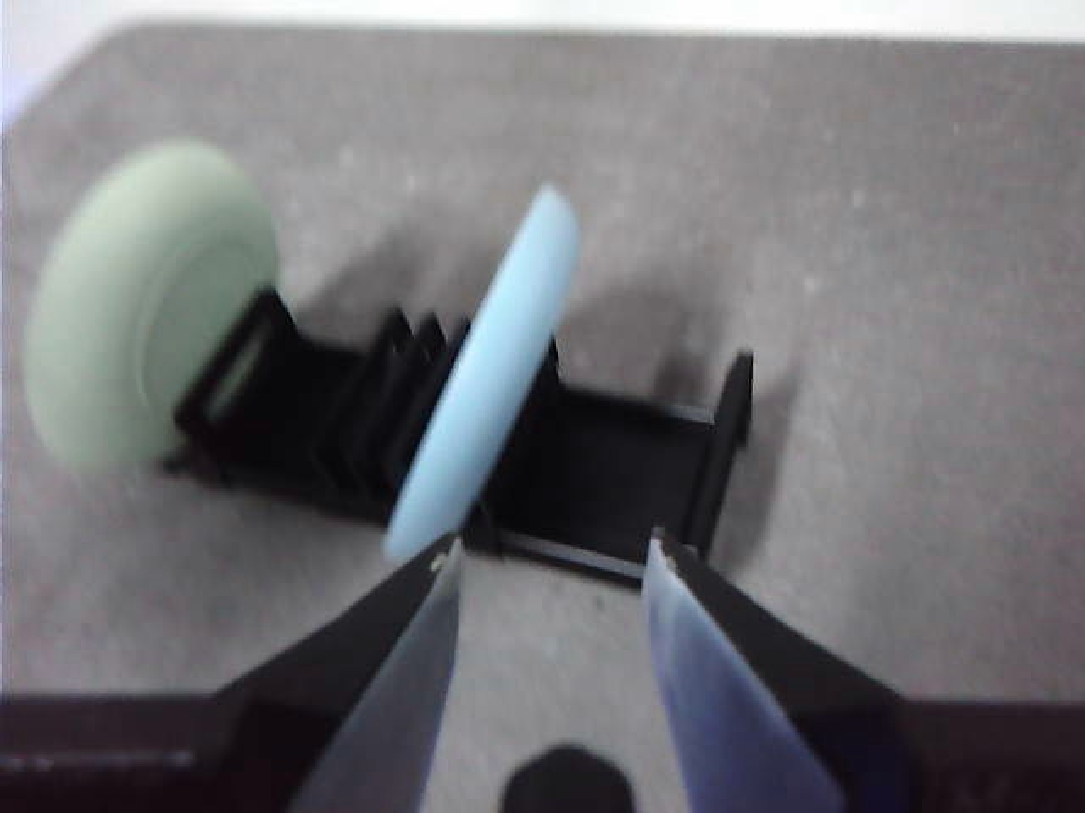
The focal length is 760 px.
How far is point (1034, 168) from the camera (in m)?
0.52
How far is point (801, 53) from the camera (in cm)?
63.4
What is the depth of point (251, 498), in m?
0.49
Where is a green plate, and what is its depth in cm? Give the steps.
Position in the image: (146, 322)
Edges: (53, 455), (226, 156)
Size in pixels = √((226 - 53)² + (455 - 156)²) = 345 px
Actual size ≈ 18.2 cm
Distance from the camera = focal length × actual size / size in pixels = 760 × 18.2 / 345 = 40.1 cm
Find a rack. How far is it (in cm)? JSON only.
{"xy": [592, 466], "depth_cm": 45.2}
